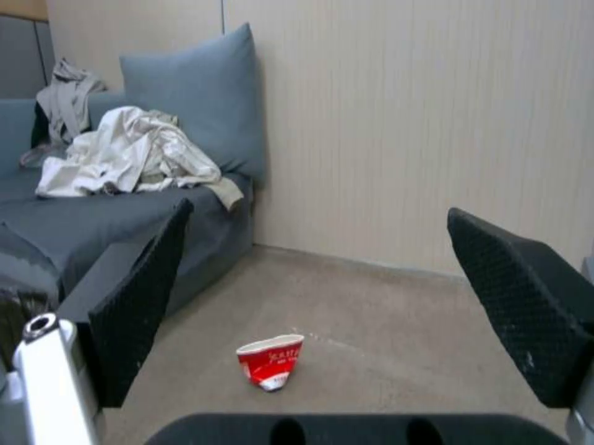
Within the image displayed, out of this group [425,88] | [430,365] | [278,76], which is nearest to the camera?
[430,365]

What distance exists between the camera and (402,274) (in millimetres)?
1094

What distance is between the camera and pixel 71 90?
1.49 metres

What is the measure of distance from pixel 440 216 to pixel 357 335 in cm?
46.4

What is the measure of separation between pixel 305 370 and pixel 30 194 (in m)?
1.03

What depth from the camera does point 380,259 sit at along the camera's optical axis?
1.15 m

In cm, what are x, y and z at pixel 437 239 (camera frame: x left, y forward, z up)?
(-49.6, 105.1, -4.2)

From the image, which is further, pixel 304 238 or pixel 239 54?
pixel 304 238

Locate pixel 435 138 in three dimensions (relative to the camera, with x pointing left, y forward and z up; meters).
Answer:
(-0.462, 0.991, 0.211)

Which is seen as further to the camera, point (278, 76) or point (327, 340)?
point (278, 76)

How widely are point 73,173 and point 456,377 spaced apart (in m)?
1.22

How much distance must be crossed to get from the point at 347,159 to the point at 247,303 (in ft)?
1.75

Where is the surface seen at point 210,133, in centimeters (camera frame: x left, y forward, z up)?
(32.9, 115.4, 25.8)

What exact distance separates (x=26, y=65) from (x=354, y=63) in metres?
1.80

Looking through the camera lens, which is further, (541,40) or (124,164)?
(124,164)

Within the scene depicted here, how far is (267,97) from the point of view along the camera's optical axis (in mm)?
1208

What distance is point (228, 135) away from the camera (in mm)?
1148

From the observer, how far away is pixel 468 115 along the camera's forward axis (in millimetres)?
940

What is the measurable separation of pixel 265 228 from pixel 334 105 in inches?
19.72

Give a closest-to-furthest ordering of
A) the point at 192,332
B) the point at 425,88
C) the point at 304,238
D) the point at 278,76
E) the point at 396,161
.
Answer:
the point at 192,332, the point at 425,88, the point at 396,161, the point at 278,76, the point at 304,238

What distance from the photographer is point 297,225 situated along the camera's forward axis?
127.0 centimetres

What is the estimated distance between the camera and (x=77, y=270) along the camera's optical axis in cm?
66.4

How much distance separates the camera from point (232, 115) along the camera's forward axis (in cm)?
113.7
